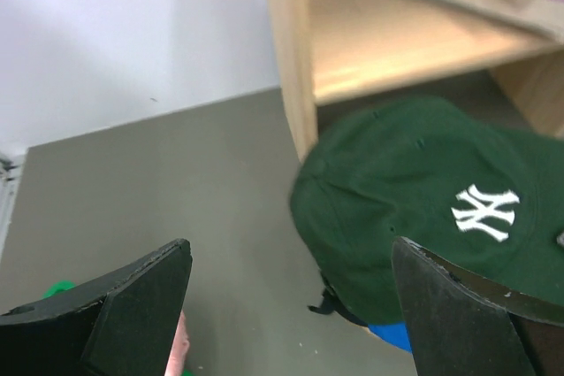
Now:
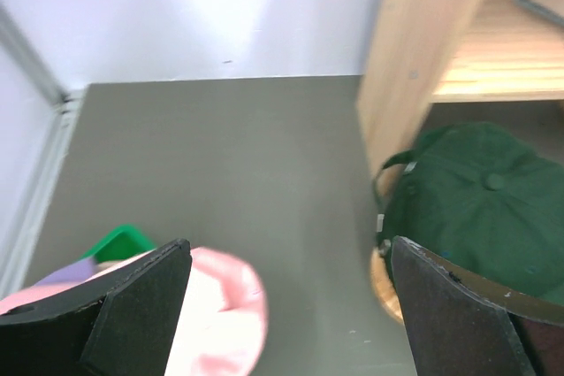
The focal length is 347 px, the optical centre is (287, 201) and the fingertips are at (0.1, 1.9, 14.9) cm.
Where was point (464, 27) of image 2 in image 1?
[306, 29]
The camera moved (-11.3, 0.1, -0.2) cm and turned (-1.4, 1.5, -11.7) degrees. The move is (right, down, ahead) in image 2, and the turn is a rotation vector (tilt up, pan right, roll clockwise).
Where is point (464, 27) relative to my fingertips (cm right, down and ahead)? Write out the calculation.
In image 1: (306, 29)
Lens distortion: small
Corrected for the turn = (306, 29) rotated by (1.4, -1.5, 11.7) degrees = (333, 25)
Parallax in x = 333 − 464 = -131 px
Pixels from centre = 333 − 287 = 46 px
Depth = (focal length × move right − pixels from centre × move ahead) / parallax = (347 × (-11.3) − 46 × (-0.2)) / (-131) = (-3921.1 − (-9.2)) / (-131) = -3911.9 / (-131) = 29.9 cm
Right of the camera ≈ 15.6 cm
Down from the camera ≈ -15.2 cm
Offset = (right, down, depth) − fingertips = (15.6, -15.2, 29.9) − (0.1, 1.9, 14.9) = (15.5, -17.1, 15.0) cm
Between the fingers? no
